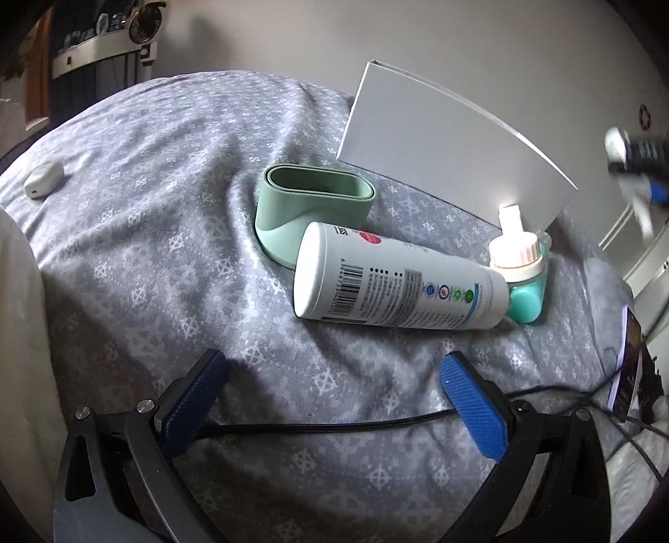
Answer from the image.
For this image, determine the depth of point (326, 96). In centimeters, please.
Close to 36.4 cm.

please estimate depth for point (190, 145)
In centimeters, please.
Approximately 18.6 cm.

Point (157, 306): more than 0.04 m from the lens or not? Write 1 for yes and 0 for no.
1

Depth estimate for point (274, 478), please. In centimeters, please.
7.6 cm.

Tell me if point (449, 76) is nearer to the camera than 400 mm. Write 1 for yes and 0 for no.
0

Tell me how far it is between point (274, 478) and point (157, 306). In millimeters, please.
Around 90 mm, point to point.

